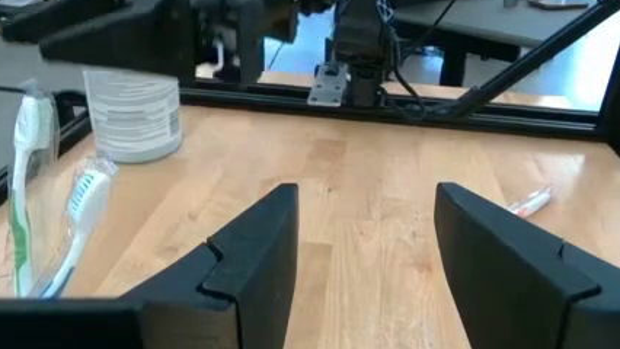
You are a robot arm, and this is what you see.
The gripper must shift which way to line up with the toothbrush near (92,186), left or right?
left
If we only count the gripper's forward direction, how far is the toothbrush near (92,186) from the fingertips? (Unit: cm)
10.9 centimetres
